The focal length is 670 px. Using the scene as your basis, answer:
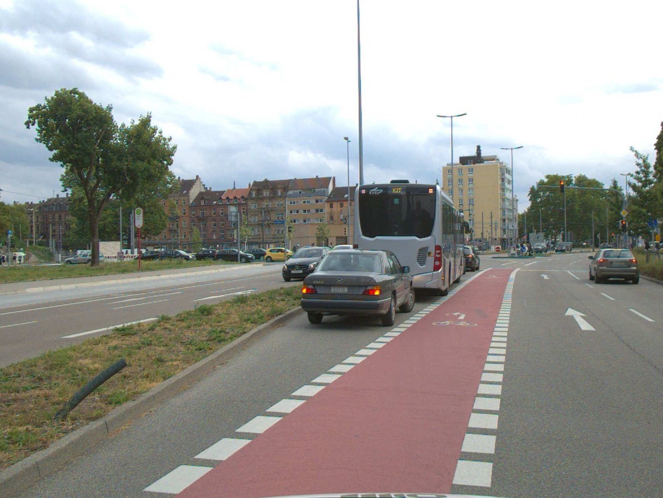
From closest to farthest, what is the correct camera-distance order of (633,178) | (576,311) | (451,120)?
(576,311) → (633,178) → (451,120)

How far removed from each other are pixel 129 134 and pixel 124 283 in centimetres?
1495

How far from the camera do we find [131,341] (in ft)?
34.3

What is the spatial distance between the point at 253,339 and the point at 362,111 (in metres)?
19.8

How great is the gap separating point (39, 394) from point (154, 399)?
4.13ft

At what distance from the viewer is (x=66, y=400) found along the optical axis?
6048mm

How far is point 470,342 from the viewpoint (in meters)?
10.8

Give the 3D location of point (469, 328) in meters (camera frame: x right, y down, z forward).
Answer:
(2.62, 1.44, 12.62)

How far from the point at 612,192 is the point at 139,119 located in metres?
38.1

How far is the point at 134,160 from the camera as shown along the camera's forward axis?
4451 centimetres

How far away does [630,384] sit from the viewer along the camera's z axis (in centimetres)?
745

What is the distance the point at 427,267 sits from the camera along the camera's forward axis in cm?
1830

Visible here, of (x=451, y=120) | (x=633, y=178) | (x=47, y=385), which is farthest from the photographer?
(x=451, y=120)

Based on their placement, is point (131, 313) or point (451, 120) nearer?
point (131, 313)

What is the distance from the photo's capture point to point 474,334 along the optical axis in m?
11.6

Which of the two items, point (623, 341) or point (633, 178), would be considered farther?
point (633, 178)

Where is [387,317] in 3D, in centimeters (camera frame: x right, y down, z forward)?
(108, 125, 1280)

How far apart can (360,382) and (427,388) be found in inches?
32.5

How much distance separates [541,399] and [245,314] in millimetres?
8573

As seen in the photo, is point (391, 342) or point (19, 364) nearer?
point (19, 364)

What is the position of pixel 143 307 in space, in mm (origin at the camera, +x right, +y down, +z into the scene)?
(-5251, 1551, 18974)

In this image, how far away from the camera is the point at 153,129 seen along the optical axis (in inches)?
1793

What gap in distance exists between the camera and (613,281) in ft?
94.1
